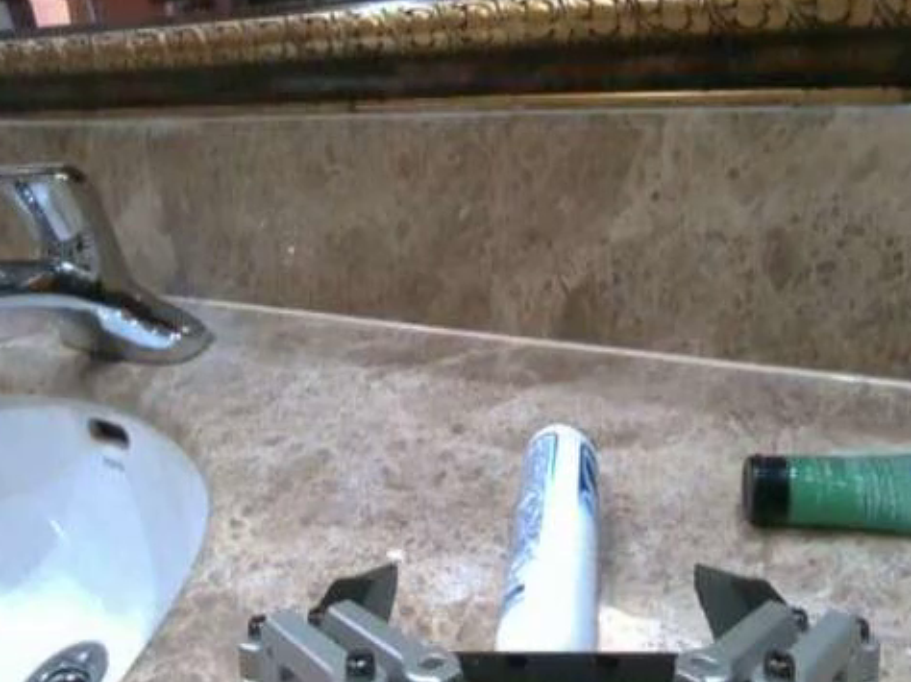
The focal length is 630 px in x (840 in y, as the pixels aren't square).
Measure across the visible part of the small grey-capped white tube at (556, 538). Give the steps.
Real size ≈ 3.7 cm
Edge pixels: (513, 537), (598, 539)
Apparent size = √((598 − 513)² + (539 − 537)²) = 85 px
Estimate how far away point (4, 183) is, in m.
0.44
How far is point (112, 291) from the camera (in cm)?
48.7
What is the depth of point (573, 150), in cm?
39.9
